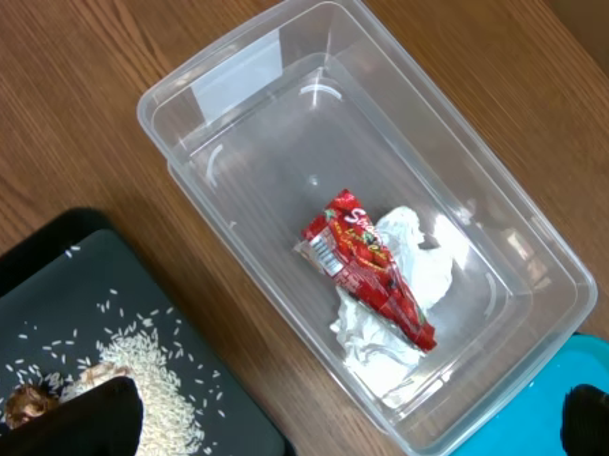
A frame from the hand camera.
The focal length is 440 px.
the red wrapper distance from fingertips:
9.6 inches
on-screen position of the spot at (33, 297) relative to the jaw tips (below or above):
Above
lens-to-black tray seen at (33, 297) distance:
14.1 inches
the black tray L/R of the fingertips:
Left
